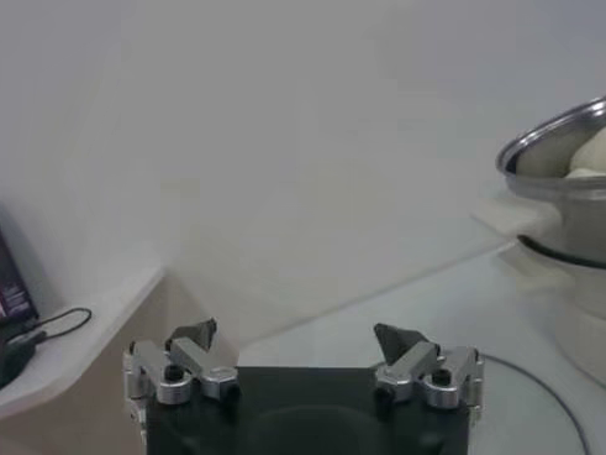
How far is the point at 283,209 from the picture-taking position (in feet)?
2.303

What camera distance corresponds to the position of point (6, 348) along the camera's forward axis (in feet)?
1.657

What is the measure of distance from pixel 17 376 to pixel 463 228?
0.681 meters

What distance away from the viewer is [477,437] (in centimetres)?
39.4

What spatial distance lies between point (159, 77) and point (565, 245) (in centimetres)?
60.4

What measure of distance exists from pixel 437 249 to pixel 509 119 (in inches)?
9.18

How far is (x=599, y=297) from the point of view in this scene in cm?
33.3

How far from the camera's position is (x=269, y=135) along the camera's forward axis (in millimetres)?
670

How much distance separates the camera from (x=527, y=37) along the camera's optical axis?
61.8 centimetres

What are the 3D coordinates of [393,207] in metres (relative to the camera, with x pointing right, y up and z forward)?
(0.151, 0.034, 0.694)

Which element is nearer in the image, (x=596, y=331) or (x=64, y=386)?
(x=596, y=331)

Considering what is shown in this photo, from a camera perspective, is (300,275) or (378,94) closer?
(378,94)

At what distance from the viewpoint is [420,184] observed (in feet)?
2.241

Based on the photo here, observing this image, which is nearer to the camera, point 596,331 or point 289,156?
point 596,331

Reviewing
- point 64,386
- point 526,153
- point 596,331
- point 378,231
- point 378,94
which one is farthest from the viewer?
point 378,231

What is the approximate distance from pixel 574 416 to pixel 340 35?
0.560m

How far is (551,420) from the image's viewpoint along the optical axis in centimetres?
38.0

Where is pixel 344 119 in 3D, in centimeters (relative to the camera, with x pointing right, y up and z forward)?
(6.7, 17.4, 65.9)

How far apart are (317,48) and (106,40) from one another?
1.119 ft

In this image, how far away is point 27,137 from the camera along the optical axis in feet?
2.238

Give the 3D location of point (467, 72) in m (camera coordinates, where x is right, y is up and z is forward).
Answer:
(0.251, 0.237, 0.634)

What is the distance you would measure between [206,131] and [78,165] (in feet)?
0.791

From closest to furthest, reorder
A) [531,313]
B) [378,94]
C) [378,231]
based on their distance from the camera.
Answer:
[531,313]
[378,94]
[378,231]
